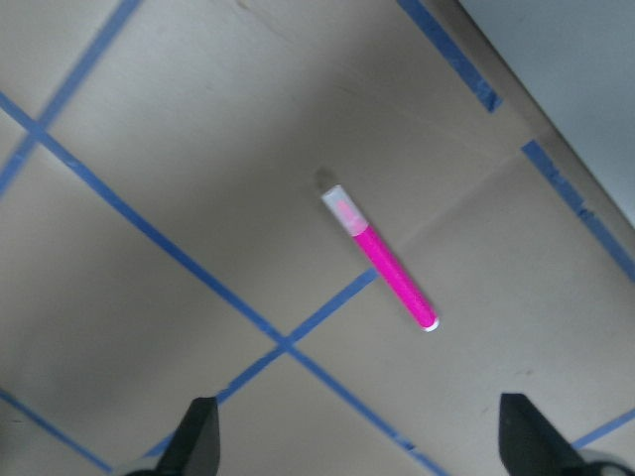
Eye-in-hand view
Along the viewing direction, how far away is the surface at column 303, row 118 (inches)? around 13.0 inches
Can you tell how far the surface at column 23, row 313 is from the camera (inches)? around 16.5 inches
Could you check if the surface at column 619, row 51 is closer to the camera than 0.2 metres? no
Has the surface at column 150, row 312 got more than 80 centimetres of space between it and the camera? no
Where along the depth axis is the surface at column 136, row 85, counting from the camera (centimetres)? around 32.9 centimetres
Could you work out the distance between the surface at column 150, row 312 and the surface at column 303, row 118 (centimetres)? around 22.2 centimetres
